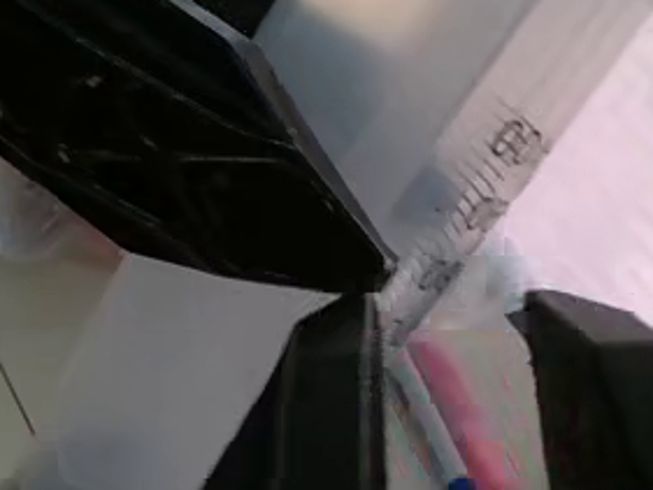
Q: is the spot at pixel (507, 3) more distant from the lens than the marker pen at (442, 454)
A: No
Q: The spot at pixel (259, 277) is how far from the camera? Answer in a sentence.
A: The spot at pixel (259, 277) sits about 11.0 cm away.
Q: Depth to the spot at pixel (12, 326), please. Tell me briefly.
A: 41.3 cm from the camera.
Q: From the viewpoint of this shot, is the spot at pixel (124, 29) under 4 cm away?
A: No
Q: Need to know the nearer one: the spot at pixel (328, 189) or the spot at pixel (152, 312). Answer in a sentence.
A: I'd say the spot at pixel (328, 189).
